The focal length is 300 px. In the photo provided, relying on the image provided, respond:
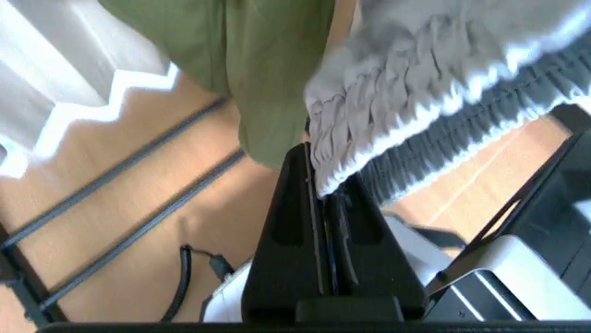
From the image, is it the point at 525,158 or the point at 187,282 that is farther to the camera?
the point at 525,158

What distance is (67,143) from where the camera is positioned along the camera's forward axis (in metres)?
0.733

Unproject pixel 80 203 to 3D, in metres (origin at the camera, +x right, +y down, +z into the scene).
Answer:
(-0.497, 0.085, 0.704)

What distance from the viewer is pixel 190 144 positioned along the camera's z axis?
78.8 centimetres

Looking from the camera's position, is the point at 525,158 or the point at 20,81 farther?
the point at 525,158

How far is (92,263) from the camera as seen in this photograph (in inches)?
26.35

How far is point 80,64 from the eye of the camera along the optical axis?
60.8 cm

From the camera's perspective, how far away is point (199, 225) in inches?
28.90

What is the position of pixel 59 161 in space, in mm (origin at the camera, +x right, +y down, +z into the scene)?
(-561, -13, 722)

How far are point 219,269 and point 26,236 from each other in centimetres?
43.5

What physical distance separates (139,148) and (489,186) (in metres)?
0.996

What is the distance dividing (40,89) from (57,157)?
0.622ft

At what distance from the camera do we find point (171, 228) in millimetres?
721

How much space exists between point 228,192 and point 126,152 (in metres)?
0.274

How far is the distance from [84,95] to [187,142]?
24.5 cm

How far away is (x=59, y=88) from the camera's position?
62.0 cm

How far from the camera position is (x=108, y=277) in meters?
0.667

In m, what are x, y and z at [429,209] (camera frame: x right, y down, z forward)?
(0.389, 0.120, 0.841)

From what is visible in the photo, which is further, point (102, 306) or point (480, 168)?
point (480, 168)

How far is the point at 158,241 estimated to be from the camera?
70.7cm

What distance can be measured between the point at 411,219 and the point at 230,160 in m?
0.522
